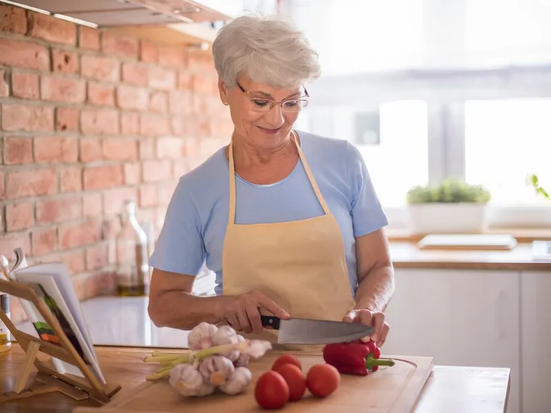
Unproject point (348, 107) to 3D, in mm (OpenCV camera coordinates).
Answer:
(329, -448, 3453)

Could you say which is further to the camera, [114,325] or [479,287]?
[479,287]

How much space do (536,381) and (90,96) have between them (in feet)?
5.65

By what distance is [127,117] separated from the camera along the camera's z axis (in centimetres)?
240

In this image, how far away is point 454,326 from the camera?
2660 mm

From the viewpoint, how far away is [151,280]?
1.71 m

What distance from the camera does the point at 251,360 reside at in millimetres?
1489

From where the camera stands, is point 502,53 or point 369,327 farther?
point 502,53

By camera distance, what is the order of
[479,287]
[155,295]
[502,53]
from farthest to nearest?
1. [502,53]
2. [479,287]
3. [155,295]

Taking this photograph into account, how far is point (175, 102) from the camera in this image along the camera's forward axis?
8.94 feet

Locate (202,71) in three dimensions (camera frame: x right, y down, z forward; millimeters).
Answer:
(-282, -522, 2955)

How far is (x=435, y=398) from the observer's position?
130 cm

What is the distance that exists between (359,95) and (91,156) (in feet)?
5.02

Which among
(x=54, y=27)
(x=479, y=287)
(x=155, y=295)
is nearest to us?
(x=155, y=295)

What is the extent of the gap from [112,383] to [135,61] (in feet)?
4.36

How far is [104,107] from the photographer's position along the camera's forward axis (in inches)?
89.4

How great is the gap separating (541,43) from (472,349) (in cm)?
128

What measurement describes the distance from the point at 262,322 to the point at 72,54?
3.40ft

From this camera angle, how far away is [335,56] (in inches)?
129

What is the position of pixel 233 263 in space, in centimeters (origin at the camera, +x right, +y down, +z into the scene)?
(-9, 13, 170)

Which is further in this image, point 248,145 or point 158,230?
point 158,230

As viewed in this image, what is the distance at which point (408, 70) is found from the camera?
11.0 ft

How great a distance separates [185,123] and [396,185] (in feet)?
3.60
